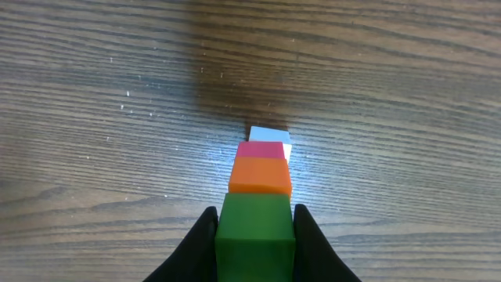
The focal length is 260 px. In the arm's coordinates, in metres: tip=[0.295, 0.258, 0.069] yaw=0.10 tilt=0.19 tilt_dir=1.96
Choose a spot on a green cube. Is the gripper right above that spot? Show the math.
Green cube: pixel (256, 234)
Where the gripper would land: (250, 222)
Gap right in the image ~ 0.004 m
Gap up in the image ~ 0.006 m (measured in the arm's xy plane; from this camera angle, the point appears below the landing spot)
Image right, in the arm's axes = (cos(yaw), sin(yaw)) = (cos(0.10), sin(0.10)) = (0.995, 0.100)
Image up, in the arm's axes = (-sin(yaw), cos(yaw)) = (-0.100, 0.995)
Move = gap right * image right + gap up * image up = 0.004 * (0.995, 0.100) + 0.006 * (-0.100, 0.995) = (0.003, 0.006) m
New position = tip + move = (0.295, 0.258) + (0.003, 0.006) = (0.298, 0.264) m
Length of the move = sqrt(0.003**2 + 0.006**2) = 0.007 m
Lined up (within 0.02 m)? 0.007 < 0.02, so yes
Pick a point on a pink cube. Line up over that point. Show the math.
Pink cube: pixel (262, 150)
Where the gripper would land: (250, 222)
Gap right in the image ~ 0.003 m
Gap up in the image ~ 0.015 m
Image right, in the arm's axes = (cos(yaw), sin(yaw)) = (cos(0.10), sin(0.10)) = (0.995, 0.100)
Image up, in the arm's axes = (-sin(yaw), cos(yaw)) = (-0.100, 0.995)
Move = gap right * image right + gap up * image up = 0.003 * (0.995, 0.100) + 0.015 * (-0.100, 0.995) = (0.001, 0.015) m
New position = tip + move = (0.295, 0.258) + (0.001, 0.015) = (0.296, 0.273) m
Length of the move = sqrt(0.001**2 + 0.015**2) = 0.015 m
Lined up already (within 0.02 m)? 0.015 < 0.02, so yes
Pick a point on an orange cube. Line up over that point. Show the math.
Orange cube: pixel (261, 175)
Where the gripper would land: (250, 222)
Gap right in the image ~ 0.003 m
Gap up in the image ~ 0.012 m
Image right, in the arm's axes = (cos(yaw), sin(yaw)) = (cos(0.10), sin(0.10)) = (0.995, 0.100)
Image up, in the arm's axes = (-sin(yaw), cos(yaw)) = (-0.100, 0.995)
Move = gap right * image right + gap up * image up = 0.003 * (0.995, 0.100) + 0.012 * (-0.100, 0.995) = (0.002, 0.012) m
New position = tip + move = (0.295, 0.258) + (0.002, 0.012) = (0.297, 0.270) m
Length of the move = sqrt(0.002**2 + 0.012**2) = 0.012 m
Lined up already (within 0.02 m)? 0.012 < 0.02, so yes
